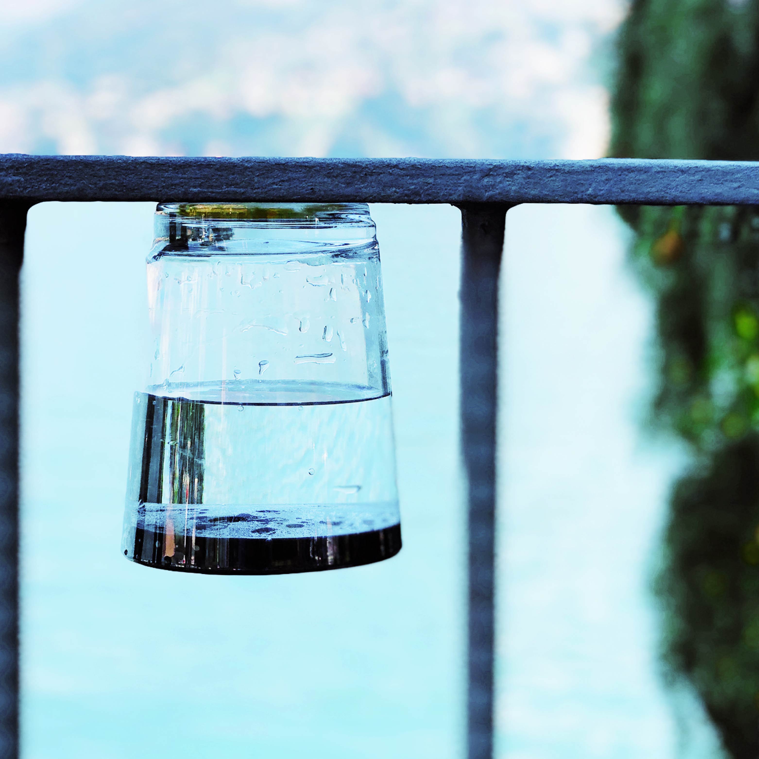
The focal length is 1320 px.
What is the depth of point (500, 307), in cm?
40.0
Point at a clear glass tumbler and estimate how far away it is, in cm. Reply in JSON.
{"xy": [264, 395], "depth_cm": 41.0}
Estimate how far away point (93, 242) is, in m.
0.438
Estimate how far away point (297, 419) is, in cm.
41.0
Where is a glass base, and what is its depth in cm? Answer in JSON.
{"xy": [262, 552], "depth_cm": 39.1}
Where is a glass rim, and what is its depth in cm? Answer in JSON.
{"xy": [263, 212], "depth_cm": 39.6}
